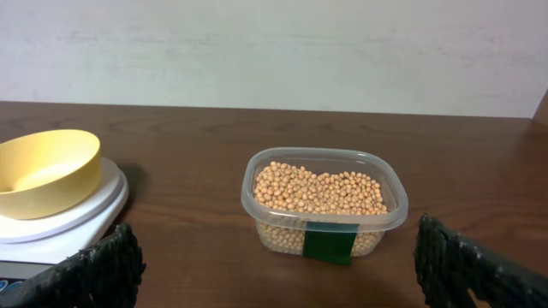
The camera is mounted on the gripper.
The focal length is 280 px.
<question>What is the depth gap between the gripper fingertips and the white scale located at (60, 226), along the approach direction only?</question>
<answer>0.149 m</answer>
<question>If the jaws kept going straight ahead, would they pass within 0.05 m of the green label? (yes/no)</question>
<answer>no</answer>
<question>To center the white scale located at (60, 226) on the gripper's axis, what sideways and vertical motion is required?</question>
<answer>0.215 m left, 0.113 m down</answer>
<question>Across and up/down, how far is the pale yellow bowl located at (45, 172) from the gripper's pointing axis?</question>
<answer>0.271 m left, 0.087 m down</answer>
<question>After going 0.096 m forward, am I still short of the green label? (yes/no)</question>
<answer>yes</answer>
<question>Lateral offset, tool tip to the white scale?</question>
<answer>0.215 m left</answer>
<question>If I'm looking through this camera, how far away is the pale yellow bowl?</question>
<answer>0.329 m</answer>
